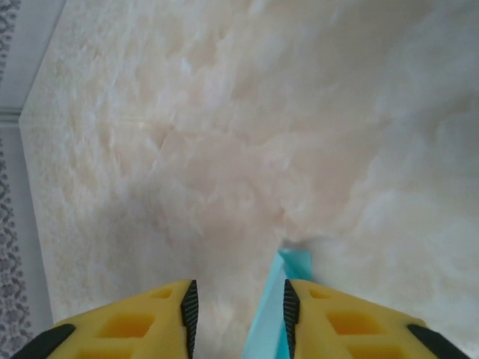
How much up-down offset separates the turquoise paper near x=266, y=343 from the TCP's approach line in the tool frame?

Down: 114 millimeters.

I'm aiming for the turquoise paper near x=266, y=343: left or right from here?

Right.

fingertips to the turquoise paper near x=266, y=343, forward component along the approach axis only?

Around 63 millimeters.

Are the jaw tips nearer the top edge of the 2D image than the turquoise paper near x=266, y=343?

Yes.

